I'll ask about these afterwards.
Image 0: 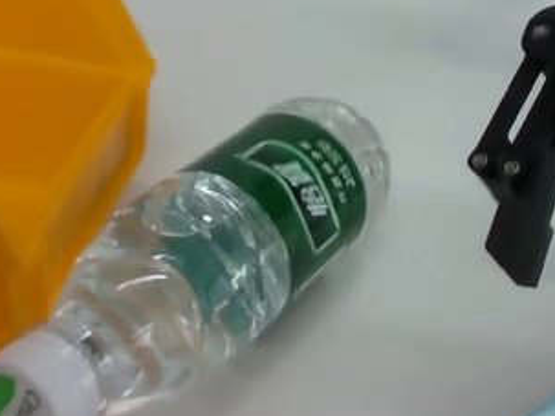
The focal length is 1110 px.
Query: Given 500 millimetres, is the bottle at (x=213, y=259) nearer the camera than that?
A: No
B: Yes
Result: B
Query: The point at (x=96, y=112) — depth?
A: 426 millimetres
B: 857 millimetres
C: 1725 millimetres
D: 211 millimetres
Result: A
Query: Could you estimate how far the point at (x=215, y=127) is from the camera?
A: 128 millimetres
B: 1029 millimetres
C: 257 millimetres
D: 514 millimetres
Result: D
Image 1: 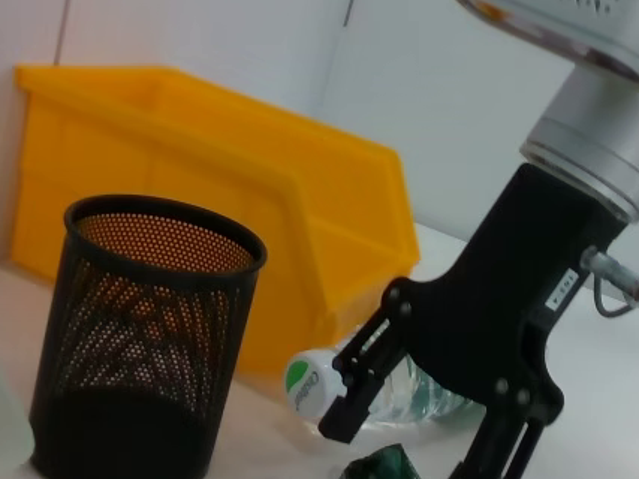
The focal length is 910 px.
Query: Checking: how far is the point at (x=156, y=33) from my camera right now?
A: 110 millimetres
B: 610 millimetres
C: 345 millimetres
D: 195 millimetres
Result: B
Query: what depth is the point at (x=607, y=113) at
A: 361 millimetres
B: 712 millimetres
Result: A
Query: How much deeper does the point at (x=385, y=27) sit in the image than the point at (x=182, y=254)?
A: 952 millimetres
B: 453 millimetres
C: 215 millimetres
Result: B
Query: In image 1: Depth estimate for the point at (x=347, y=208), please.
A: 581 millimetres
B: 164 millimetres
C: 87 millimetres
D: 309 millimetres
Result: A
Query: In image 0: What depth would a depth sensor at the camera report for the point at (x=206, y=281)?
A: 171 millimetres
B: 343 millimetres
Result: B
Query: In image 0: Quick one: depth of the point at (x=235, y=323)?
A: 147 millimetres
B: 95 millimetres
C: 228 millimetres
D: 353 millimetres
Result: D
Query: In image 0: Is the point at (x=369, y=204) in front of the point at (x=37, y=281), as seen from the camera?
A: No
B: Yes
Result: A
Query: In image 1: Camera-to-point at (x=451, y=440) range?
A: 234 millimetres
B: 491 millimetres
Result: B
